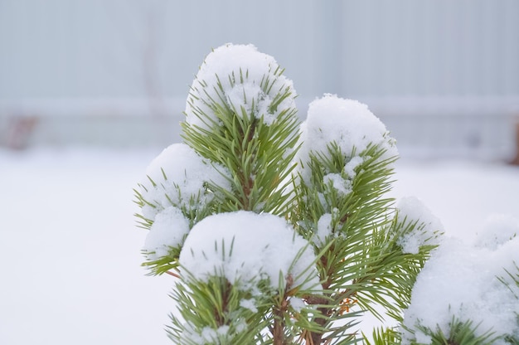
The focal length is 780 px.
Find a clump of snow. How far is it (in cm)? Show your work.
Location: (249, 250)
Opposite edges: (186, 242), (313, 259)
Span in pixels = sqrt((313 - 186)^2 + (259 - 242)^2) = 128 px
Actual span: about 8.0 cm
Distance = focal length * actual span / span in pixels = 780 * 8.0 / 128 = 48.8 cm
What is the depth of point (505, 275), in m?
0.534
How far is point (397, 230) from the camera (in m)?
0.601
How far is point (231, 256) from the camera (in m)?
0.477
